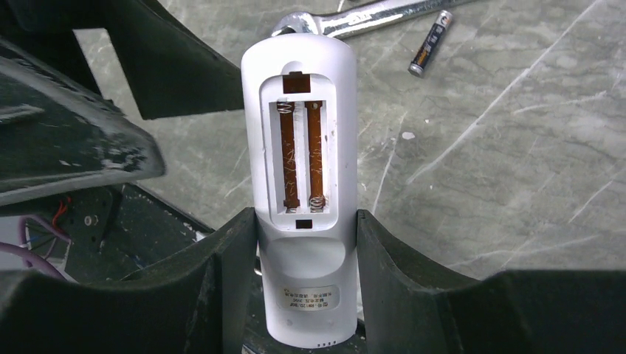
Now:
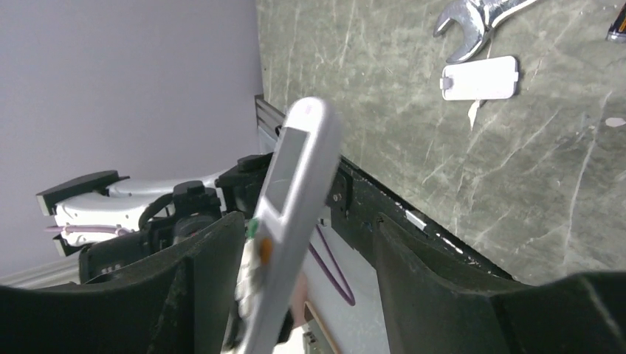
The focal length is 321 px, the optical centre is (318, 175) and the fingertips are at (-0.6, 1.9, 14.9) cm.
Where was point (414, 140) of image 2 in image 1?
[223, 147]
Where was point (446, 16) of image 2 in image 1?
[283, 25]
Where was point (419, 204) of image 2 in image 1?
[217, 222]
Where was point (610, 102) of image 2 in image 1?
[406, 119]
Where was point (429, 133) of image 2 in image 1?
[243, 139]
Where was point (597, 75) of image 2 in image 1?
[398, 98]
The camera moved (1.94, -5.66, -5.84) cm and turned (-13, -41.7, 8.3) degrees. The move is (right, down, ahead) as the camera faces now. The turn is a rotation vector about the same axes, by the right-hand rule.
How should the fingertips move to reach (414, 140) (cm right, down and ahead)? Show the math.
In image 1: (223, 147)
Lens distortion: small
Without the rotation = (223, 147) rotated by (13, 41.7, -8.3) degrees = (461, 61)
Shift in y = 61 - 140 = -79 px
Pixels from centre = 61 - 175 = -114 px
Depth = (focal length · move down - pixels from centre · move ahead) / shift = (321 · (-5.66) - (-114) · (-5.84)) / (-79) = (-1816.86 - 665.76) / (-79) = -2482.62 / (-79) = 31.4 cm
Right of the camera = (x - centre x) · depth / focal length = (414 - 318) · 31.4 / 321 = 9.4 cm
Down from the camera = (y - centre y) · depth / focal length = (140 - 175) · 31.4 / 321 = -3.4 cm
Offset = (right, down, depth) - fingertips = (9.4, -3.4, 31.4) - (-0.6, 1.9, 14.9) = (10.0, -5.3, 16.5) cm
Between the fingers? no
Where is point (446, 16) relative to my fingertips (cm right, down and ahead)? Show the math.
In image 1: (283, 25)
Lens distortion: small
Without the rotation = (283, 25) rotated by (13, 41.7, -8.3) degrees = (523, -135)
Shift in y = -135 - 16 = -151 px
Pixels from centre = -135 - 175 = -310 px
Depth = (focal length · move down - pixels from centre · move ahead) / shift = (321 · (-5.66) - (-310) · (-5.84)) / (-151) = (-1816.86 - 1810.4) / (-151) = -3627.26 / (-151) = 24.0 cm
Right of the camera = (x - centre x) · depth / focal length = (446 - 318) · 24.0 / 321 = 9.6 cm
Down from the camera = (y - centre y) · depth / focal length = (16 - 175) · 24.0 / 321 = -11.9 cm
Offset = (right, down, depth) - fingertips = (9.6, -11.9, 24.0) - (-0.6, 1.9, 14.9) = (10.2, -13.8, 9.1) cm
Between the fingers? no
